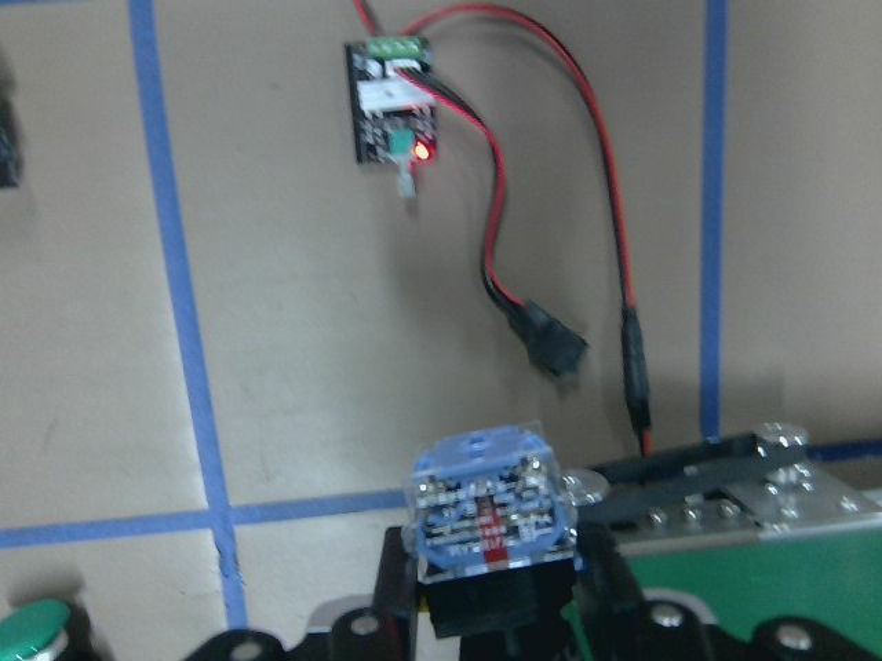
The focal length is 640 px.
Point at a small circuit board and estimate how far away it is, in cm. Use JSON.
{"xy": [393, 113], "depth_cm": 26.6}
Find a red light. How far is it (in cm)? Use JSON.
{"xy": [421, 150], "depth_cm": 27.3}
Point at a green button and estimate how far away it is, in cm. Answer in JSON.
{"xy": [35, 625], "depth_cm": 28.6}
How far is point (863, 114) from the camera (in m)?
0.287
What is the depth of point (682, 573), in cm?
24.7
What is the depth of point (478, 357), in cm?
29.6
